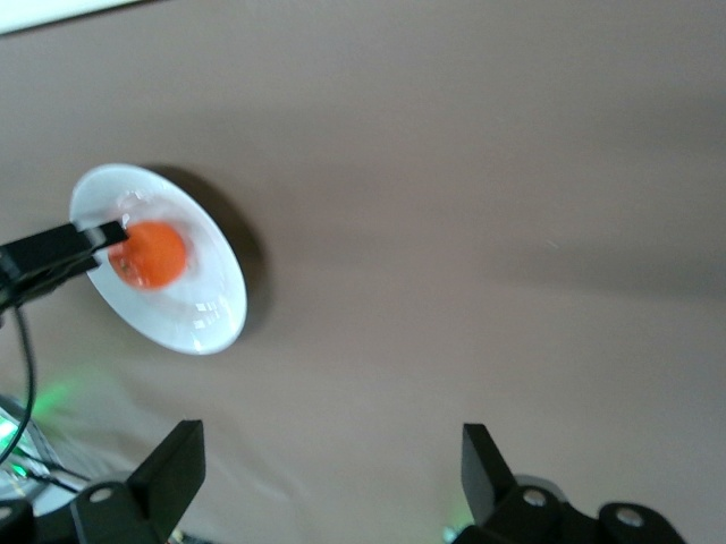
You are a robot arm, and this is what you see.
Q1. For the orange, is its width over 5 cm?
A1. Yes

Q2. closest to cam between the plate and the orange?
A2. The orange

